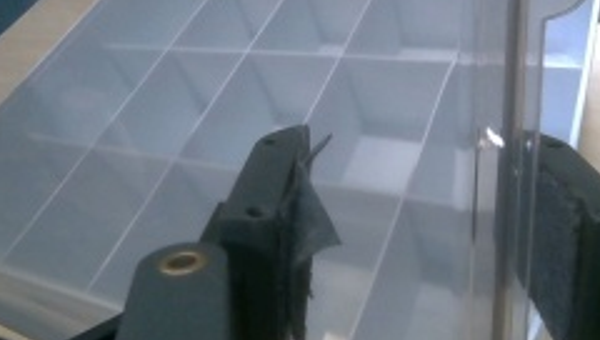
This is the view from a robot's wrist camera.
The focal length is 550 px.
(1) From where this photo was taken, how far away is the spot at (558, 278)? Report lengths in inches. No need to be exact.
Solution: Its depth is about 3 in.
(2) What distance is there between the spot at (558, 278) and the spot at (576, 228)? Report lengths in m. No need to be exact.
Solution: Straight line: 0.01 m.
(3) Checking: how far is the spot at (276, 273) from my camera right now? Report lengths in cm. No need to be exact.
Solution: Depth: 8 cm.
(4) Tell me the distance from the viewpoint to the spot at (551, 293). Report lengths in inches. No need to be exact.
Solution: I'd say 3 in.
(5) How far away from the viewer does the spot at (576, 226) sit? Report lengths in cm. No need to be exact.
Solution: Looks like 7 cm.
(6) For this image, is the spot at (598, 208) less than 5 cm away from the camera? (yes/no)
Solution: no
